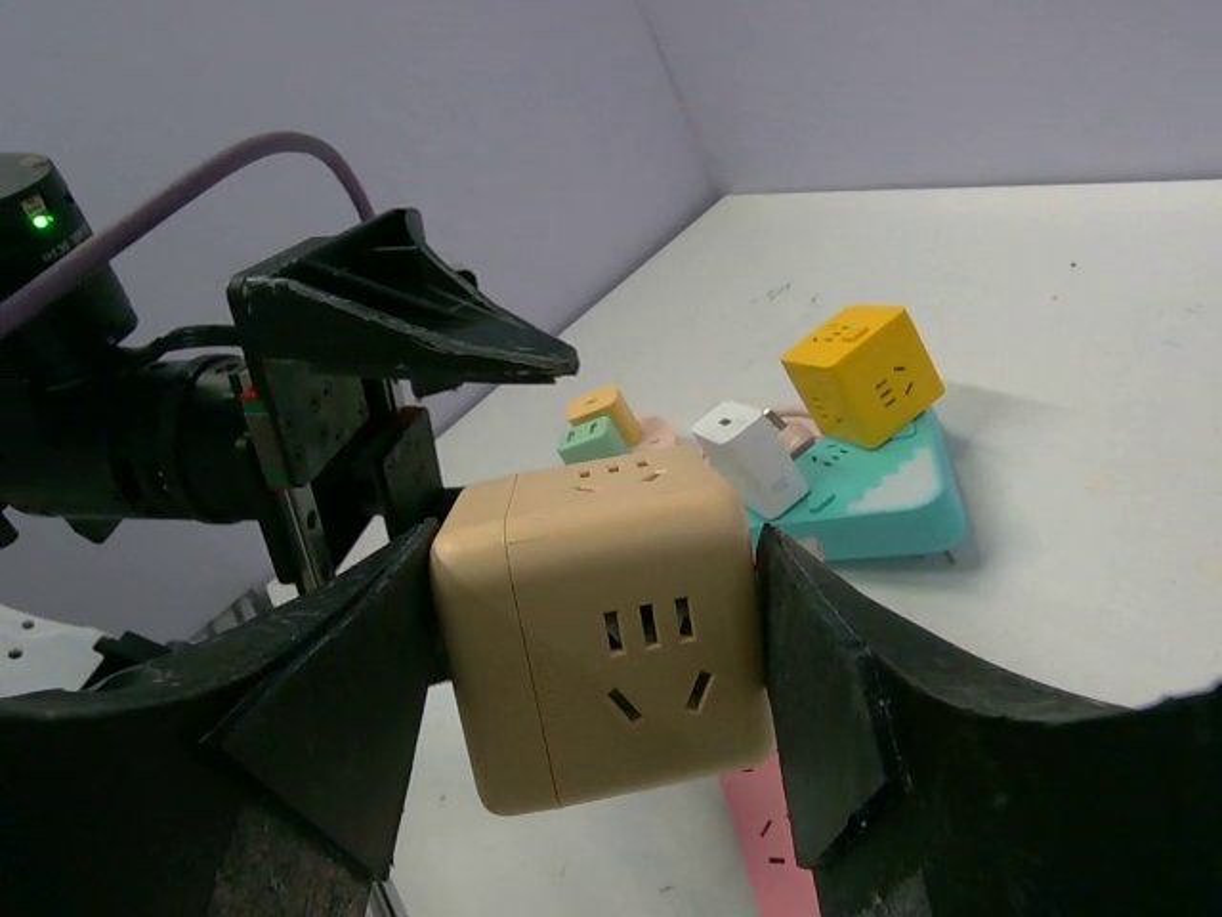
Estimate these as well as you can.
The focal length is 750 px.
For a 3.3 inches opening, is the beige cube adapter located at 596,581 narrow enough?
yes

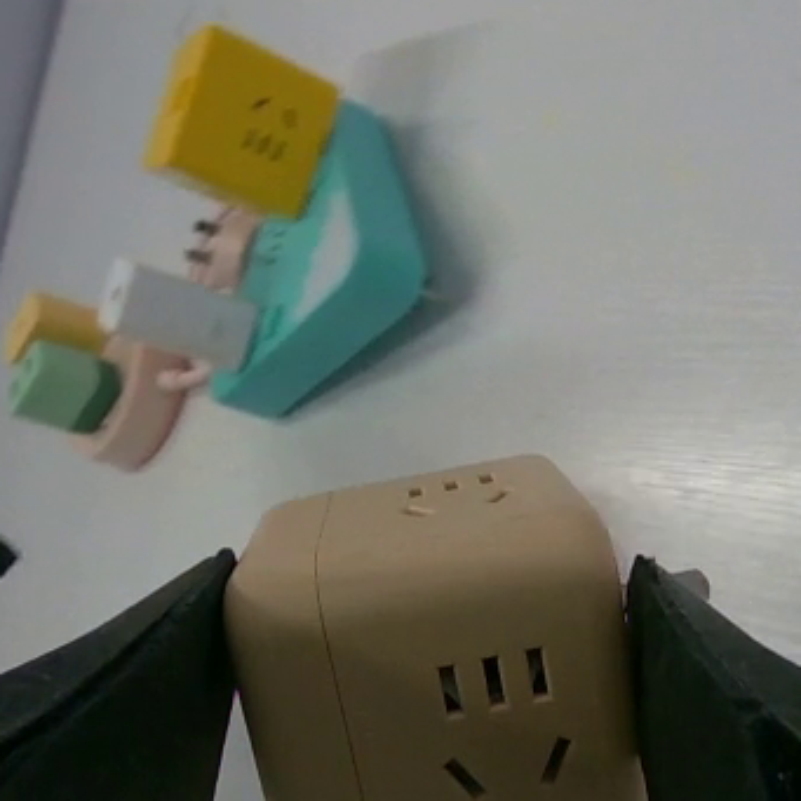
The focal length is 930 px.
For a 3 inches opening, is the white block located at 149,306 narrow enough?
yes

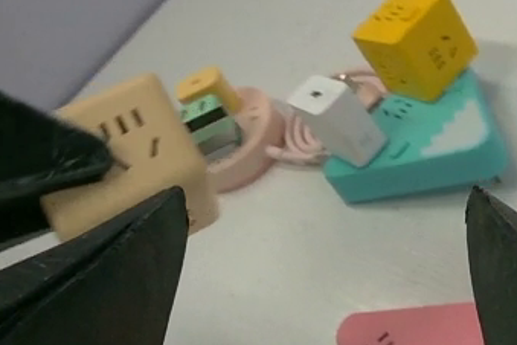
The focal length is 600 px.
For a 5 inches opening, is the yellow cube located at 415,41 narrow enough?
yes

